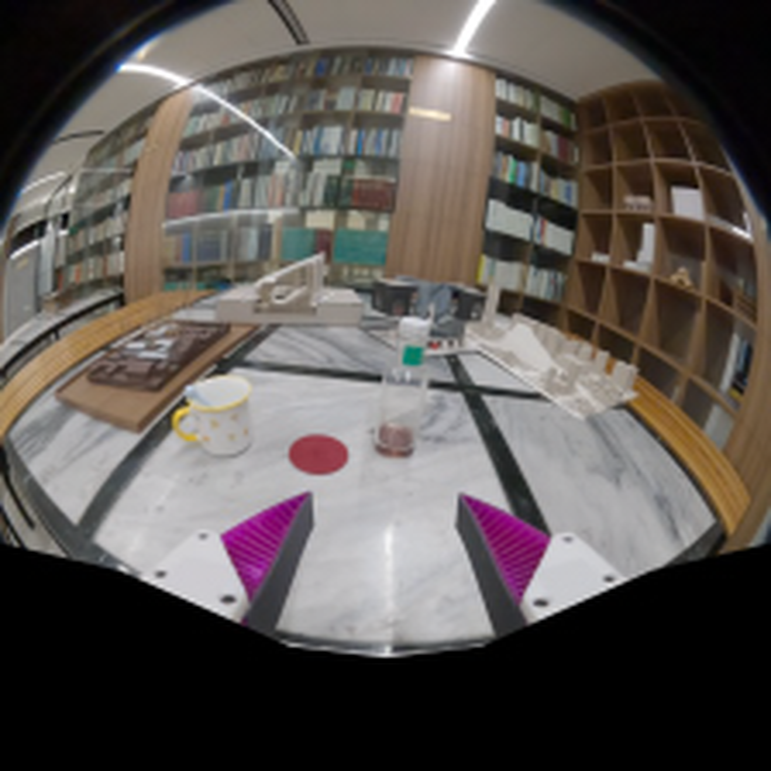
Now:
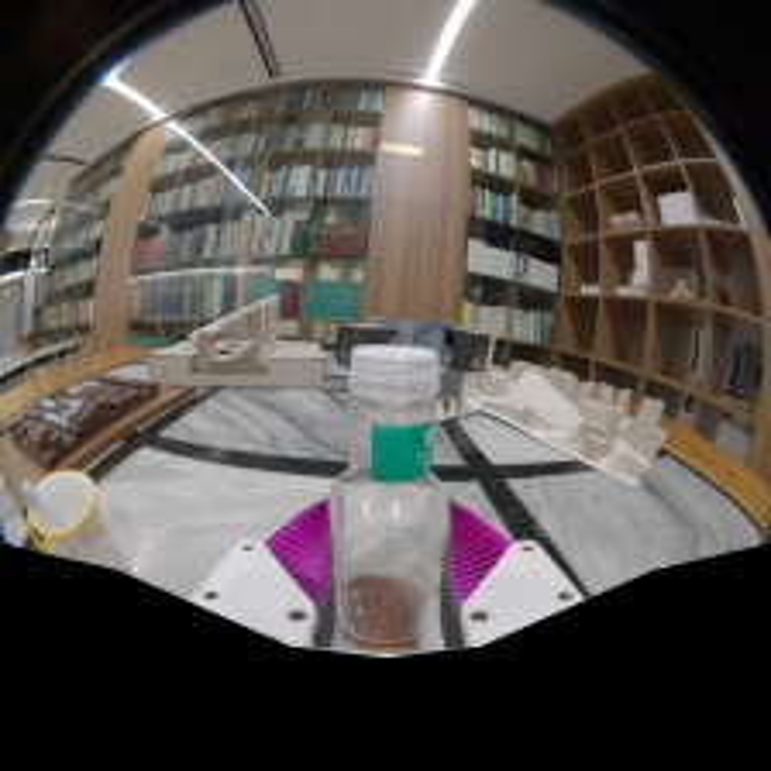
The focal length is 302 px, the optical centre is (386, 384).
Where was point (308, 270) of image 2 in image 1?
[338, 219]
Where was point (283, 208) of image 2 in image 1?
[315, 163]
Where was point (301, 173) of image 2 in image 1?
[332, 133]
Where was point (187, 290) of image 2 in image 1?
[223, 238]
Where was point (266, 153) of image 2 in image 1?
[298, 113]
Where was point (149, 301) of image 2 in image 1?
[184, 249]
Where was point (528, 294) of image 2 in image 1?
[544, 253]
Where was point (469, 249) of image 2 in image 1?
[490, 208]
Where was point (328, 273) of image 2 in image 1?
[357, 222]
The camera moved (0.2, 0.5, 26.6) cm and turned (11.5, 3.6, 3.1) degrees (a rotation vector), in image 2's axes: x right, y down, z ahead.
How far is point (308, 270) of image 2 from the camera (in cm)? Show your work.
Same point in image 1: (338, 219)
Lens distortion: too large to triangulate
Depth by eye ≈ 215.0 cm
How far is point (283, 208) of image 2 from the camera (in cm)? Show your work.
Same point in image 1: (315, 163)
Lens distortion: too large to triangulate
Depth by eye ≈ 199.6 cm
